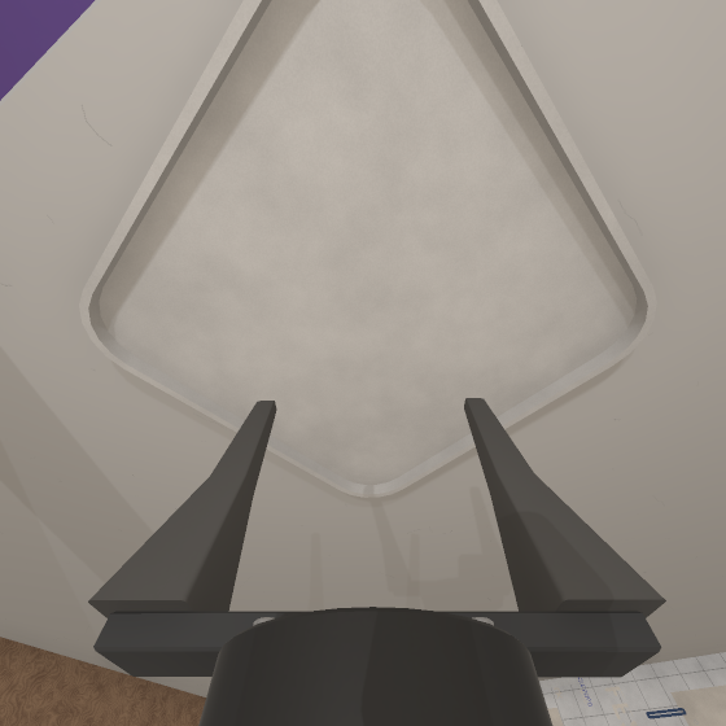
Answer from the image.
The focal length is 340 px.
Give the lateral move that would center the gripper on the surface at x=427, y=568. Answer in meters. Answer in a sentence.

Laterally, the surface at x=427, y=568 lies away from the gripper tips by 0.069 m to the right.

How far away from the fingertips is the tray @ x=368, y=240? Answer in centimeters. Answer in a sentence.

From the fingertips, the distance to the tray @ x=368, y=240 comes to 9.1 cm.

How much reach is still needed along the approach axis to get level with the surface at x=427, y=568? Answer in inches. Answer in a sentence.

The approach-axis offset between the TCP and the surface at x=427, y=568 is 3.4 in.

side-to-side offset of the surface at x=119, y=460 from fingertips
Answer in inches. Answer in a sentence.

To line the gripper up with the surface at x=119, y=460, it needs to move 7.7 in to the left.

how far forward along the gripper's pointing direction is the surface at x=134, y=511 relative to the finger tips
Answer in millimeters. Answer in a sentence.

The approach-axis offset between the TCP and the surface at x=134, y=511 is 81 mm.

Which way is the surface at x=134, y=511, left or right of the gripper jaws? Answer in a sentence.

The lateral correction needed for the surface at x=134, y=511 is to the left.

